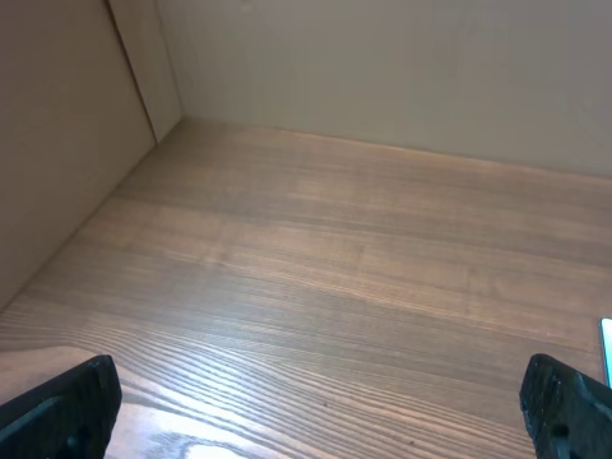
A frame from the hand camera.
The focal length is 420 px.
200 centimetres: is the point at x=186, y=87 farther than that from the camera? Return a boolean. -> False
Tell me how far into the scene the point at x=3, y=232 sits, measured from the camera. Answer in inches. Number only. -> 23.1
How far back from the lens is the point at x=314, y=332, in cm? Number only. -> 55.1
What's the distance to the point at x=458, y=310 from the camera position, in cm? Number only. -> 56.1
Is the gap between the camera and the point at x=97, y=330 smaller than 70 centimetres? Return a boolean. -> True
